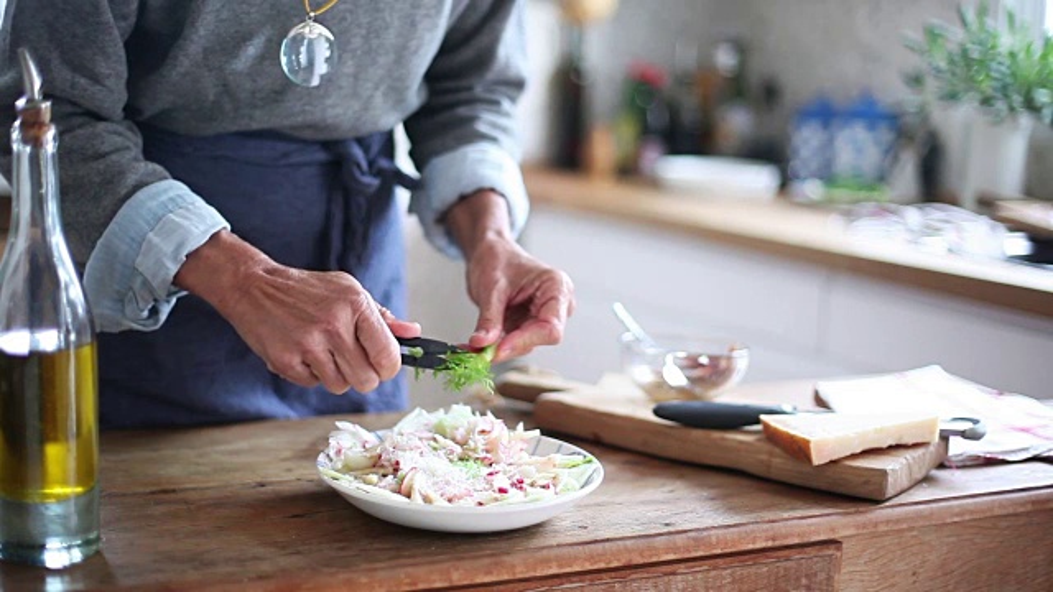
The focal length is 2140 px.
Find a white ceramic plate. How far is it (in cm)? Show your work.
Pixel: (469, 515)
Edge pixels: (338, 492), (598, 485)
Apparent size = sqrt((598 - 338)^2 + (492 - 485)^2) = 260 px
True size ≈ 18.3 cm
Distance = focal length * true size / apparent size = 2140 * 18.3 / 260 = 150.6 cm
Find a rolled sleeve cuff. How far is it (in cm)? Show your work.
Pixel: (147, 255)
Edge pixels: (99, 329), (190, 189)
Apparent size = sqrt((190 - 99)^2 + (329 - 189)^2) = 167 px
True size ≈ 13.2 cm
Distance = focal length * true size / apparent size = 2140 * 13.2 / 167 = 169.1 cm
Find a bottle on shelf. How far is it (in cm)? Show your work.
Pixel: (571, 102)
Edge pixels: (570, 168), (575, 25)
Apparent size = sqrt((575 - 570)^2 + (168 - 25)^2) = 143 px
True size ≈ 24.1 cm
Distance = focal length * true size / apparent size = 2140 * 24.1 / 143 = 360.7 cm
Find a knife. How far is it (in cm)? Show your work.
Pixel: (752, 418)
Edge pixels: (654, 408), (986, 428)
Apparent size = sqrt((986 - 654)^2 + (428 - 408)^2) = 333 px
True size ≈ 27.0 cm
Distance = focal length * true size / apparent size = 2140 * 27.0 / 333 = 173.5 cm
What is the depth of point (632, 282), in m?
3.027
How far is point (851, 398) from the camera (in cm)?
184.6
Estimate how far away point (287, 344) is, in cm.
161.2
